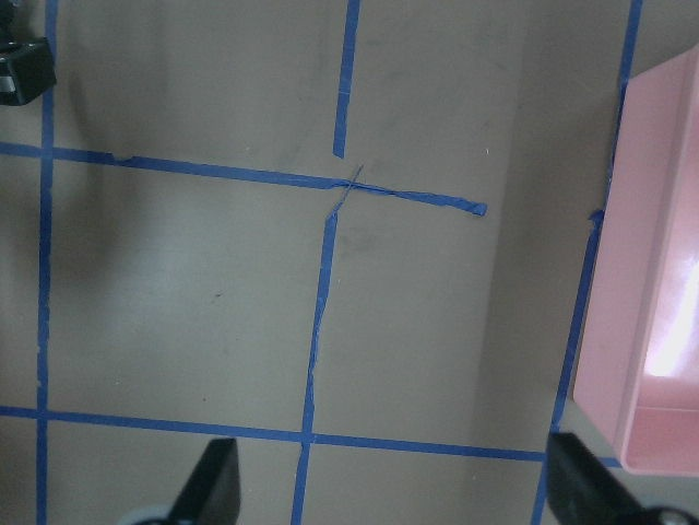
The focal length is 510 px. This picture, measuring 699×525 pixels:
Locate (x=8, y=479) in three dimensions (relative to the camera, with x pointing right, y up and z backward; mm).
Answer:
(-325, -204, -478)

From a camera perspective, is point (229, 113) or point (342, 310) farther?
point (342, 310)

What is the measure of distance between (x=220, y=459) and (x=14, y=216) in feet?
1.334

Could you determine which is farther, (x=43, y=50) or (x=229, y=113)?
(x=229, y=113)

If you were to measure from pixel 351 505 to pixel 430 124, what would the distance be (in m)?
0.367

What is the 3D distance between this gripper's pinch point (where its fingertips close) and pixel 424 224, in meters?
0.306

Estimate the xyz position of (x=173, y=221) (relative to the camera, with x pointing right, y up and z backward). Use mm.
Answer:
(-154, 37, -440)

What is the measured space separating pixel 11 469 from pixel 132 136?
0.335 meters

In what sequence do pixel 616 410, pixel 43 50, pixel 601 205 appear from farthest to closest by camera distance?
pixel 601 205
pixel 616 410
pixel 43 50

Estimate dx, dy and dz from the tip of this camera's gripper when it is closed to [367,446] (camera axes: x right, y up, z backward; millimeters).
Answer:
(4, -116, -324)

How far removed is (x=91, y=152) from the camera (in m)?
0.427

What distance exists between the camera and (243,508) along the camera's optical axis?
0.491 meters

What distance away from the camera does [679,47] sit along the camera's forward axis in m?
0.427

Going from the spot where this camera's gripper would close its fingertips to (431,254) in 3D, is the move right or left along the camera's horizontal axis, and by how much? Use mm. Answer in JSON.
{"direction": "right", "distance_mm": 60}

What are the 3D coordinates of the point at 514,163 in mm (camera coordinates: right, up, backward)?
(142, 87, -440)

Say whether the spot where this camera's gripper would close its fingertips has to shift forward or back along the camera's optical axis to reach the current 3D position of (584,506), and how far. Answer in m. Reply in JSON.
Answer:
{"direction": "back", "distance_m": 0.038}

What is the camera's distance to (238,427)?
1.562ft

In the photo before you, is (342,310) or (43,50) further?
(342,310)

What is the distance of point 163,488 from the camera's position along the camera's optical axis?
1.589ft

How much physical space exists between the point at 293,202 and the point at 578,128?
0.254 m

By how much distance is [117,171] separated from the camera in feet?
1.410

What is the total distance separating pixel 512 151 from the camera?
0.438m

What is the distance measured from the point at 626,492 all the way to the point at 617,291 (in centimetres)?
34.0

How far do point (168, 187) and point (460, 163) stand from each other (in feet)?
0.825

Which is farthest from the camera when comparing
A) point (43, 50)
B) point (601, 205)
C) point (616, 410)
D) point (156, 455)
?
point (156, 455)

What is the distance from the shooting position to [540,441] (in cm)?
48.9

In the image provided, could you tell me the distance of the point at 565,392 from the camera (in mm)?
481
